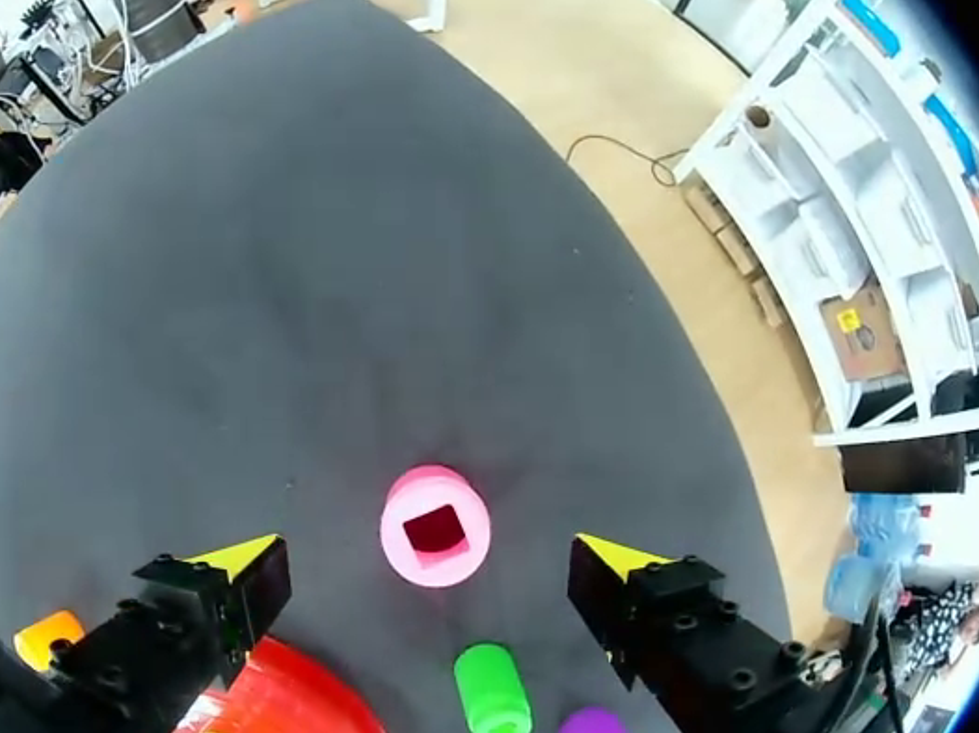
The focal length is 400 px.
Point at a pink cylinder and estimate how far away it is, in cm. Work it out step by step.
Position in the image: (434, 527)
Edge pixels: (380, 526), (490, 526)
Size in pixels = 490 − 380 = 110 px
Actual size ≈ 3.4 cm
Depth = focal length × actual size / size in pixels = 400 × 3.4 / 110 = 12.4 cm
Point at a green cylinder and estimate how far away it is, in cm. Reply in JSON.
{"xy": [492, 691], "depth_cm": 12.5}
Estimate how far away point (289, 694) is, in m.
0.134
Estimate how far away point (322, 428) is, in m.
0.171
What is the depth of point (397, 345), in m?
0.177
